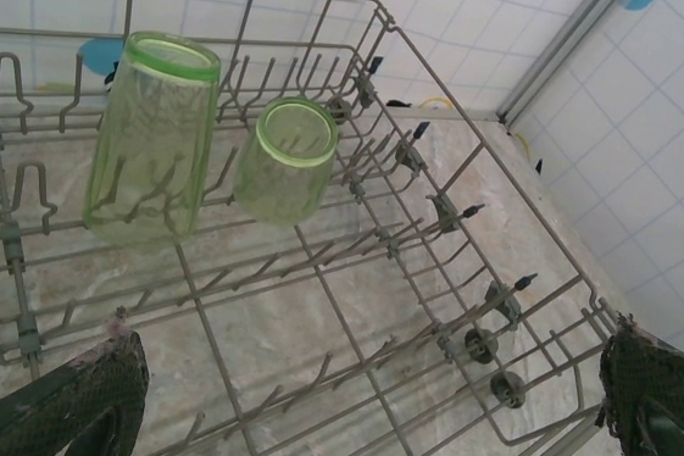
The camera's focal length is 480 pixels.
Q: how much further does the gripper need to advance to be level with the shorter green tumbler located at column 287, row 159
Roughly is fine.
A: Approximately 26 centimeters
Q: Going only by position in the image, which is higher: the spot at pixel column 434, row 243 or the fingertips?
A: The spot at pixel column 434, row 243
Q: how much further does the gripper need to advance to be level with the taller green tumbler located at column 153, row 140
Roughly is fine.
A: Approximately 22 centimeters
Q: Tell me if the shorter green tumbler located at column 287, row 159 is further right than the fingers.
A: No
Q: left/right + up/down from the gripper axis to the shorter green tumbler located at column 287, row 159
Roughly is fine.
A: Left 6 centimeters, down 7 centimeters
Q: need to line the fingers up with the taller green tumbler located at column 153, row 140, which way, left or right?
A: Left
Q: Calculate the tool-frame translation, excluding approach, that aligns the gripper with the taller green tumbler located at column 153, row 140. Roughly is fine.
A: Left 15 centimeters, down 4 centimeters
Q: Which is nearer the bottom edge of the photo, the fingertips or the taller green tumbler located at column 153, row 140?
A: The fingertips
